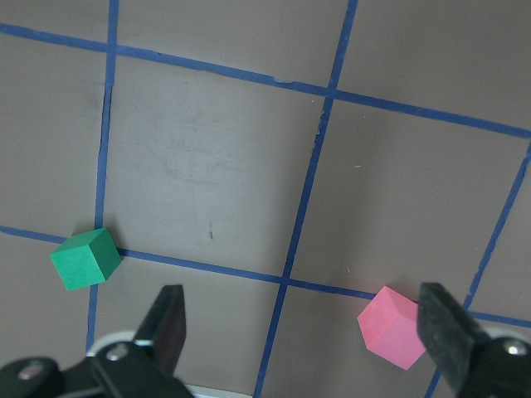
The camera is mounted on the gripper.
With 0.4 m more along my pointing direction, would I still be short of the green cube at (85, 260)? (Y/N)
N

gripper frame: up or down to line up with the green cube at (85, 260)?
down

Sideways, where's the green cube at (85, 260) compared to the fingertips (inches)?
8.9 in left

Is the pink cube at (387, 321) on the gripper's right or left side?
right

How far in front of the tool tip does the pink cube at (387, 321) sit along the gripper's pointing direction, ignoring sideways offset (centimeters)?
26.7 cm

